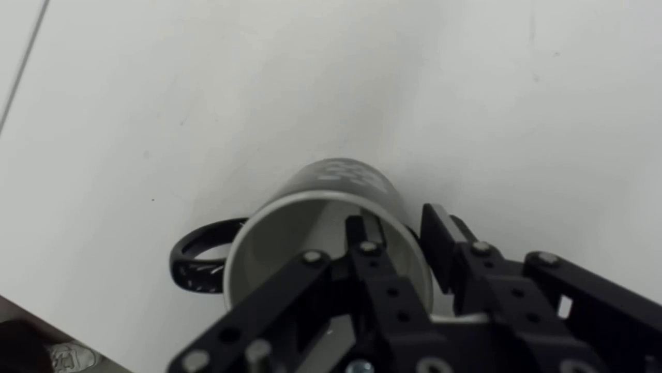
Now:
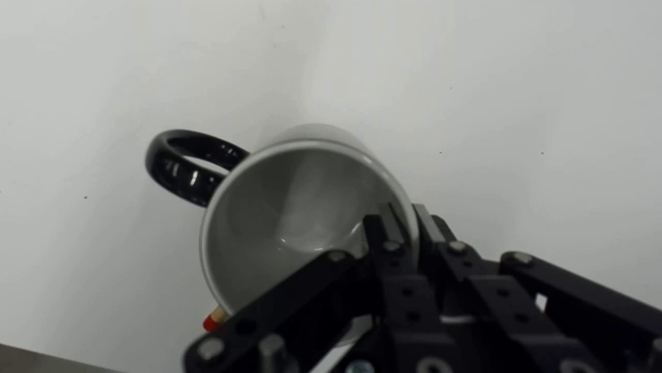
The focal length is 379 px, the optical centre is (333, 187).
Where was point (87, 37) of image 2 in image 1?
[295, 30]
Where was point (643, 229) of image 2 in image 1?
out of view
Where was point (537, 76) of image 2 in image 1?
out of view
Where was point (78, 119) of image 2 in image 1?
[261, 130]
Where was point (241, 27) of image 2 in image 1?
[494, 44]
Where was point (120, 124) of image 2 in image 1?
[308, 145]
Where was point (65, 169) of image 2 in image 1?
[233, 186]
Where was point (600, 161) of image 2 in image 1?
out of view
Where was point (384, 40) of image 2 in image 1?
out of view
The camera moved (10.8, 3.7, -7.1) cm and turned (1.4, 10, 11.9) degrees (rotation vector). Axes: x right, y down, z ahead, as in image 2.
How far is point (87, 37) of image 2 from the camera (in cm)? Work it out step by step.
Same point in image 1: (295, 30)
Lens distortion: small
Corrected for the turn = (295, 30) rotated by (-1.4, -10, -11.9) degrees = (195, 53)
Disparity in x = 195 - 87 = 108 px
Pixels from centre = 195 - 333 = -138 px
Depth = (focal length · move right - pixels from centre · move ahead) / disparity = (379 · 10.8 - (-138) · (-7.1)) / 108 = (4093.2 - 979.8) / 108 = 3113.4 / 108 = 28.8 cm
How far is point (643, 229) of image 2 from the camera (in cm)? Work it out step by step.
Same point in image 1: out of view, so can't triangulate
Depth by eye ≈ 37.2 cm
